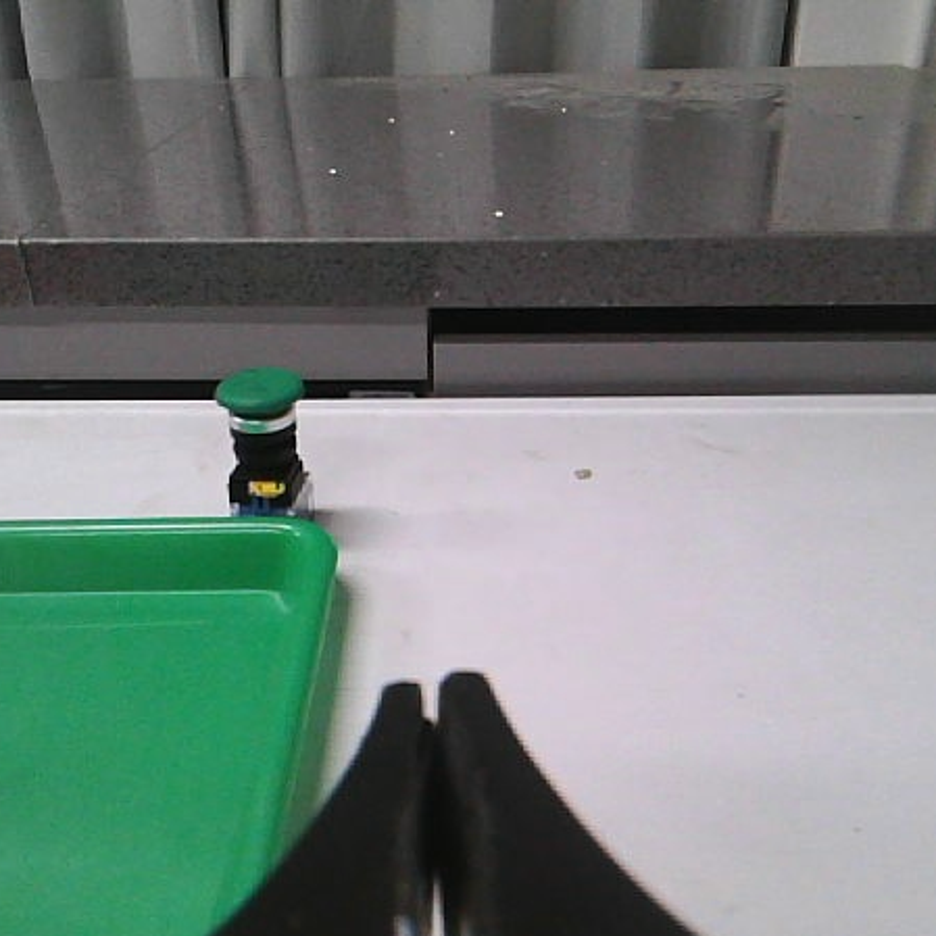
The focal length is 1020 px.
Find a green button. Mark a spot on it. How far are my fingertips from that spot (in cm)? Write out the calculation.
Where the fingertips would meet: pixel (453, 757), depth ~ 11.7 cm
Green button: pixel (255, 390), depth ~ 43.7 cm
Forward = object depth - fingertip depth = 43.7 - 11.7 = 32.0 cm
Right of the fingertips ~ -7.6 cm
Down from the fingertips ~ -6.8 cm
Straight-line distance = sqrt(forward**2 + right**2 + down**2) = sqrt(32.0**2 + (-7.6)**2 + (-6.8)**2) = 33.6 cm
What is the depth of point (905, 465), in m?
0.523
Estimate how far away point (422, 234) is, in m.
0.565
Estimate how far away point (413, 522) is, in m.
0.486
